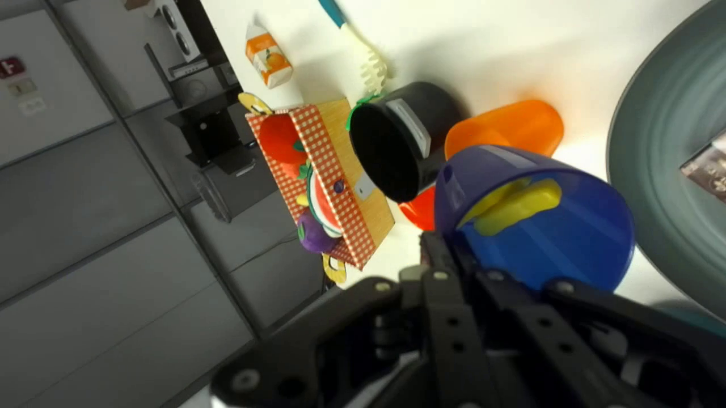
Identify the one closer to the camera: the black pot at (x=441, y=116) or the juice carton at (x=269, y=59).
The black pot.
Between the toy watermelon slice at (x=324, y=209) and the point at (x=621, y=171), which is at greater depth?
The toy watermelon slice at (x=324, y=209).
what is the distance from camera to the point at (x=68, y=239) minus the distance to the checkered box at (x=348, y=221)
1833 millimeters.
What depth does the camera see the point at (x=708, y=71) at?
253 millimeters.
what is distance of the point at (x=189, y=208) to the camera
2737 millimeters.
Distance from the toy watermelon slice at (x=324, y=209) to the point at (x=708, y=71)?
448 millimeters.
